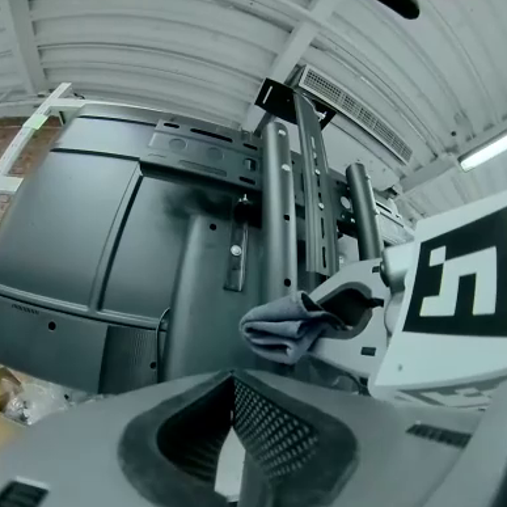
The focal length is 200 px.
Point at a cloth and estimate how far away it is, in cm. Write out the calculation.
Pixel: (283, 328)
Endpoints: (273, 302), (307, 350)
Span in the image = √((307 - 273)² + (350 - 302)²) = 59 px
Real span ≈ 4.8 cm
Distance = focal length · real span / span in the image = 200 · 4.8 / 59 = 16.3 cm
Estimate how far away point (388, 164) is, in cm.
137.4
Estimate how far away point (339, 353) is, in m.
0.133
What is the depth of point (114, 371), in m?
0.240
